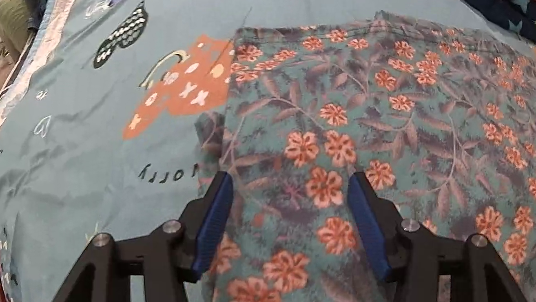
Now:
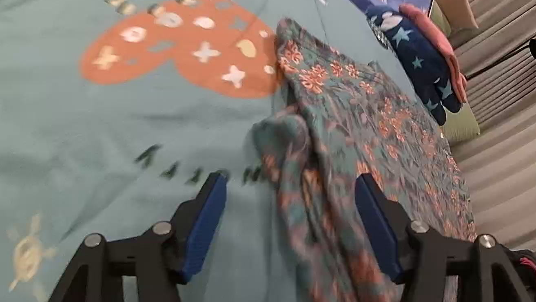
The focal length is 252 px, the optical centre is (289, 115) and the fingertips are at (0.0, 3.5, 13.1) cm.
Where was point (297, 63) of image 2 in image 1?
[253, 61]
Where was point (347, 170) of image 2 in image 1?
[268, 148]
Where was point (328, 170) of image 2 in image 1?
[224, 155]
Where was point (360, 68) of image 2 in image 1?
[349, 27]
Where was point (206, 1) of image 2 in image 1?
[197, 51]
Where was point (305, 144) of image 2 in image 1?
[213, 131]
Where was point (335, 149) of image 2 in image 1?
[250, 130]
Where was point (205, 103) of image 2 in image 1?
[178, 126]
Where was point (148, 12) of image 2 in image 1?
[161, 80]
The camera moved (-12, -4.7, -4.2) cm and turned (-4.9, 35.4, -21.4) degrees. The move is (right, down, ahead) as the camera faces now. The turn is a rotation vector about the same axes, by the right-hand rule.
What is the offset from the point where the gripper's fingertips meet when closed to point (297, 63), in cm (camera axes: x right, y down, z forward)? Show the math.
Match in image 1: (253, 61)
Lens distortion: small
Corrected for the turn = (253, 61) rotated by (4.9, -35.4, 21.4) degrees = (92, -33)
Shift in x = 92 - 297 = -205 px
Pixels from centre = 92 - 289 = -197 px
Depth = (focal length * move right - pixels from centre * move ahead) / shift = (252 * (-12) - (-197) * (-4.2)) / (-205) = (-3024 - 827.4) / (-205) = -3851.4 / (-205) = 18.8 cm
Right of the camera = (x - centre x) * depth / focal length = (297 - 289) * 18.8 / 252 = 0.6 cm
Down from the camera = (y - centre y) * depth / focal length = (63 - 115) * 18.8 / 252 = -3.9 cm
From the fingertips = (right, down, depth) - fingertips = (0.6, -3.9, 18.8) - (0.0, 3.5, 13.1) = (0.6, -7.4, 5.7) cm
If I closed now, would that point be between the fingertips? no
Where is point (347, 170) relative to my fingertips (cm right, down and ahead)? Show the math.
Match in image 1: (268, 148)
Lens distortion: small
Corrected for the turn = (268, 148) rotated by (4.9, -35.4, 21.4) degrees = (70, 84)
Shift in x = 70 - 347 = -277 px
Pixels from centre = 70 - 289 = -219 px
Depth = (focal length * move right - pixels from centre * move ahead) / shift = (252 * (-12) - (-219) * (-4.2)) / (-277) = (-3024 - 919.8) / (-277) = -3943.8 / (-277) = 14.2 cm
Right of the camera: about 3.4 cm
Down from the camera: about 3.2 cm
From the fingertips = (right, down, depth) - fingertips = (3.4, 3.2, 14.2) - (0.0, 3.5, 13.1) = (3.4, -0.3, 1.1) cm
If I closed now, would that point be between the fingertips? maybe
